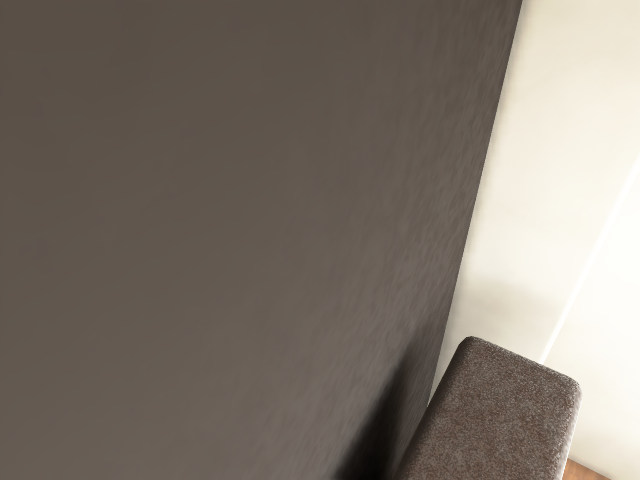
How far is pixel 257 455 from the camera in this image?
25.97 inches

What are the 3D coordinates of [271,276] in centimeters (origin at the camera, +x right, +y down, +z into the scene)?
(-5.1, 3.9, 51.7)

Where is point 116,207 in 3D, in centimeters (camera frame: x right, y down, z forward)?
(-12.8, -2.0, 30.8)

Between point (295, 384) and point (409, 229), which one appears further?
point (409, 229)

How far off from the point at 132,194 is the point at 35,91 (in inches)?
3.51

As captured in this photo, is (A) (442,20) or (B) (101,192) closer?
(B) (101,192)

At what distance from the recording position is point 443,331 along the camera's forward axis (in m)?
1.834

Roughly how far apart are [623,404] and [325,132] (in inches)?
79.25

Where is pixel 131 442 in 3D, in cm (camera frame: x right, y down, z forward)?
(-15.7, 16.9, 40.7)

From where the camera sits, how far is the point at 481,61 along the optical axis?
946mm

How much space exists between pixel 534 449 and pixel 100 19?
1.096 metres

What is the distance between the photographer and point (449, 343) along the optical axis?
6.226 feet

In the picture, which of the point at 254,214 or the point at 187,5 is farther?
the point at 254,214

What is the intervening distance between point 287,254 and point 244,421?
216 millimetres

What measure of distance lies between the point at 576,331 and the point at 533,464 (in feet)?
3.314

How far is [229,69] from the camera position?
0.353 metres

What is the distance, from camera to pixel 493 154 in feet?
4.330

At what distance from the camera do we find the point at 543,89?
1151 millimetres

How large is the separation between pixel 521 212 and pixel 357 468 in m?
0.837

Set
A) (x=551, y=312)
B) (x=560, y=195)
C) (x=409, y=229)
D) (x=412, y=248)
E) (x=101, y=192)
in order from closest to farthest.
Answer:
(x=101, y=192) → (x=409, y=229) → (x=412, y=248) → (x=560, y=195) → (x=551, y=312)

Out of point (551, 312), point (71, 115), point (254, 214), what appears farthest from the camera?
point (551, 312)

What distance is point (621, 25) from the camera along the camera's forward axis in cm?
99.5

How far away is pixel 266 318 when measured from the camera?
54.1 centimetres
